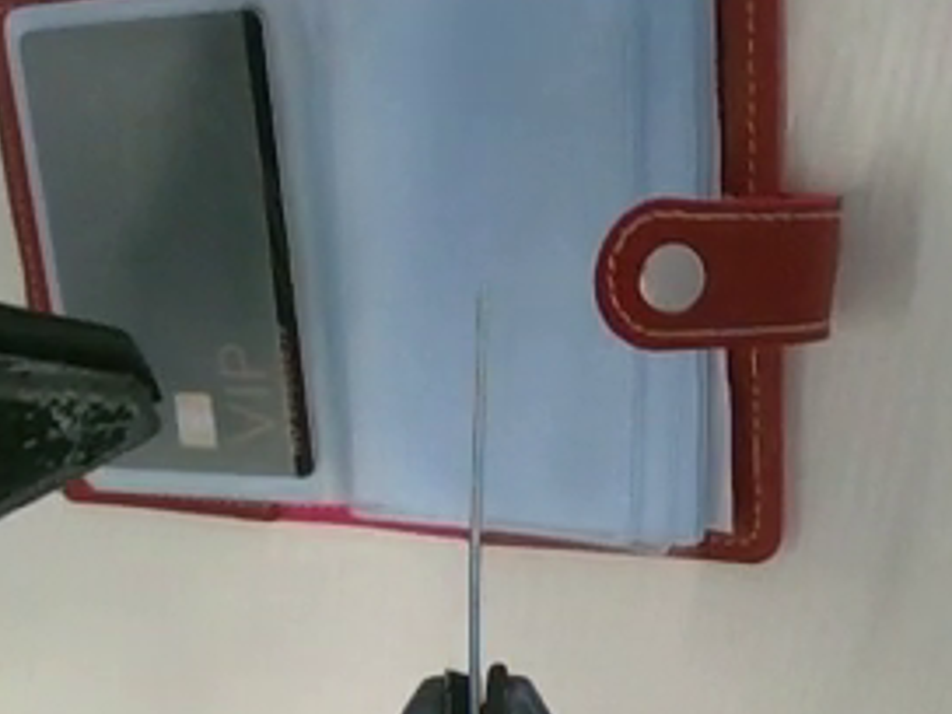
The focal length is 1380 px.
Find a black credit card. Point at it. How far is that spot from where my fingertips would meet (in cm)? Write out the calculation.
Where the fingertips would meet: pixel (480, 705), depth ≈ 14.9 cm
Black credit card: pixel (145, 106), depth ≈ 25.3 cm
Ahead = object depth - fingertip depth = 25.3 - 14.9 = 10.4 cm
Right of the fingertips ≈ -6.4 cm
Down from the fingertips ≈ -9.6 cm
Distance = sqrt(ahead^2 + right^2 + down^2) = sqrt(10.4^2 + (-6.4)^2 + (-9.6)^2) = 15.5 cm
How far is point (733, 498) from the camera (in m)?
0.229
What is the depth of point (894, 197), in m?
0.208
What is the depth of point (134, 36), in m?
0.249
